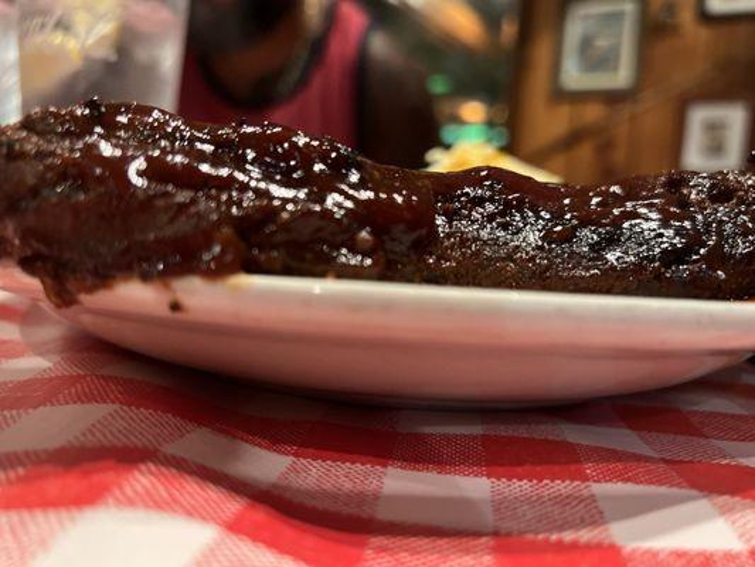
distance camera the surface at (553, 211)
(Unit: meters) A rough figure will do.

1.5

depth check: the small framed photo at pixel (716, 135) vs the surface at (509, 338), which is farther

small framed photo at pixel (716, 135)

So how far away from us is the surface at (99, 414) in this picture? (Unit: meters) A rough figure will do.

1.4

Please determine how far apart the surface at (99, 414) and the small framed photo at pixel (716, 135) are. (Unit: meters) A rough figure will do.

2.5

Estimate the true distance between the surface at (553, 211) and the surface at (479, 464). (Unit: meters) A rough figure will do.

0.4

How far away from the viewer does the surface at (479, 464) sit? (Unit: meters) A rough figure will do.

1.4

